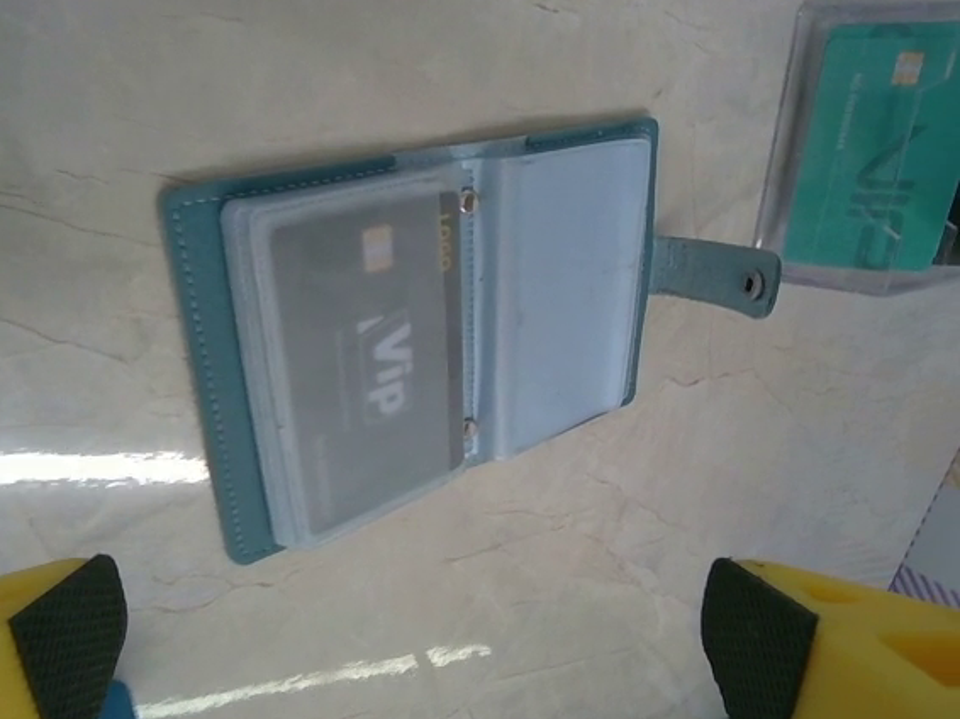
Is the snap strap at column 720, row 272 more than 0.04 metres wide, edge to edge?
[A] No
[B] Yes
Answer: A
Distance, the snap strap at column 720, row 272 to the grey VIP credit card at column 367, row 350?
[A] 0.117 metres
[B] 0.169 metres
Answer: A
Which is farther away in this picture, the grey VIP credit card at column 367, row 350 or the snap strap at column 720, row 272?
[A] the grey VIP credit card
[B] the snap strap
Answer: B
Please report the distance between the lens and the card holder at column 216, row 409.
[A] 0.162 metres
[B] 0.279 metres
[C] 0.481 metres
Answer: A
